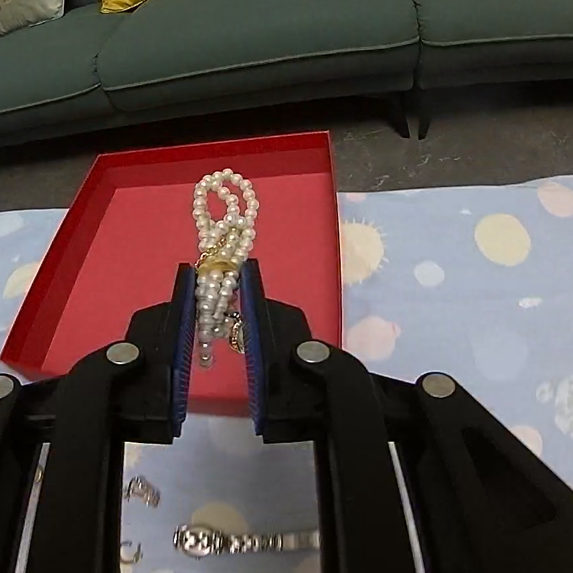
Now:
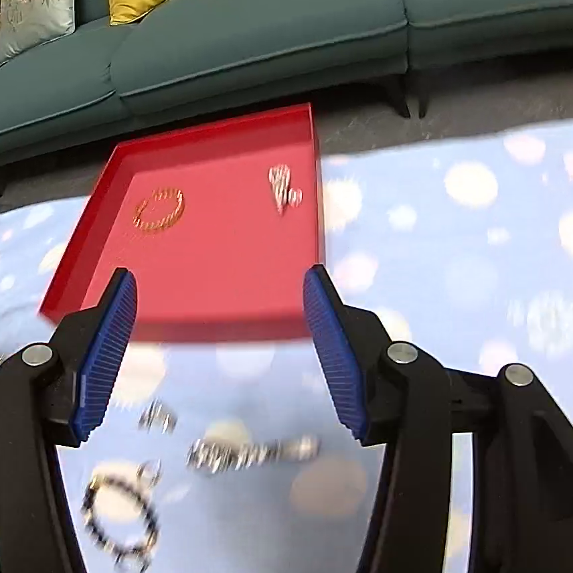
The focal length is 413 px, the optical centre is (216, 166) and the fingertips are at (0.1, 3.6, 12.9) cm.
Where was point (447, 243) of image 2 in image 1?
[477, 306]
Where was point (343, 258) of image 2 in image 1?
[363, 317]
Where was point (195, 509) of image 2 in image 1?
out of view
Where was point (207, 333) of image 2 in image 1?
[197, 404]
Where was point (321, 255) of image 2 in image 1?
[339, 312]
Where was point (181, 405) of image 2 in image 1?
[165, 483]
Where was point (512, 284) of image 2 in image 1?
[542, 358]
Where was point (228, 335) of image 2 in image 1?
[222, 408]
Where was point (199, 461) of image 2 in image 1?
[187, 543]
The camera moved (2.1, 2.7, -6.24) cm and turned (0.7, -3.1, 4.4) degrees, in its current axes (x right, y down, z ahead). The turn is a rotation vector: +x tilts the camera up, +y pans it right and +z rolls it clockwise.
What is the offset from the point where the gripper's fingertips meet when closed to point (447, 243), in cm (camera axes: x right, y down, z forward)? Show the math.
Match in image 1: (477, 306)
Lens distortion: too large to triangulate
Depth by eye ~ 29.0 cm
Right of the camera ~ 18.5 cm
Down from the camera ~ 6.2 cm
From the fingertips = (right, down, depth) - fingertips = (18.5, 6.2, 29.0) - (0.1, 3.6, 12.9) = (18.4, 2.6, 16.1) cm
Is that point where the fingertips would close? no
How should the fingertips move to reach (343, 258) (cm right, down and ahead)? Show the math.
Match in image 1: (363, 317)
Lens distortion: too large to triangulate
Depth by eye ~ 31.8 cm
Right of the camera ~ 10.3 cm
Down from the camera ~ 7.5 cm
From the fingertips = (right, down, depth) - fingertips = (10.3, 7.5, 31.8) - (0.1, 3.6, 12.9) = (10.2, 3.9, 18.9) cm
Is that point where the fingertips would close? no
